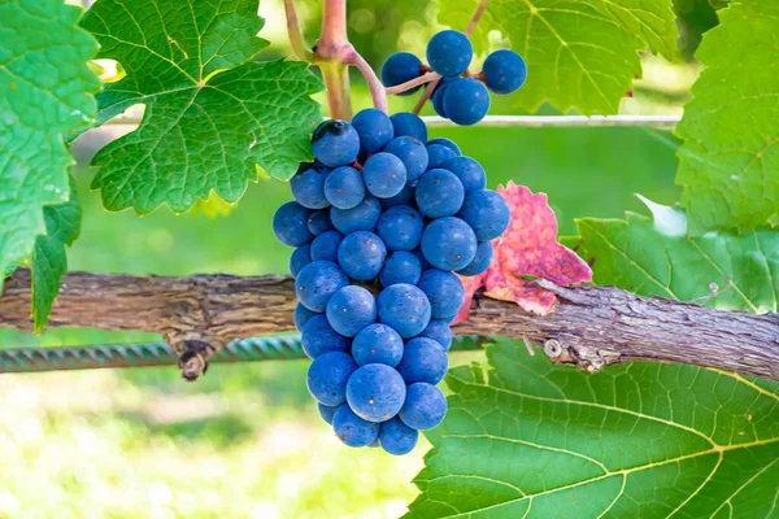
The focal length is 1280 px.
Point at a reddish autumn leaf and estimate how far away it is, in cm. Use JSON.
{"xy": [526, 257], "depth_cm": 38.8}
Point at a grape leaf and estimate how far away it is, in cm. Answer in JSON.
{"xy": [683, 260], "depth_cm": 44.8}
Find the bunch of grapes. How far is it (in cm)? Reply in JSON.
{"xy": [384, 270], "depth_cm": 34.5}
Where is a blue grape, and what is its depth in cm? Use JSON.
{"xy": [375, 392], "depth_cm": 31.8}
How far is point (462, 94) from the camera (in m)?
0.382
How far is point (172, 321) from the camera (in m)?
0.414
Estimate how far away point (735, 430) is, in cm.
43.7
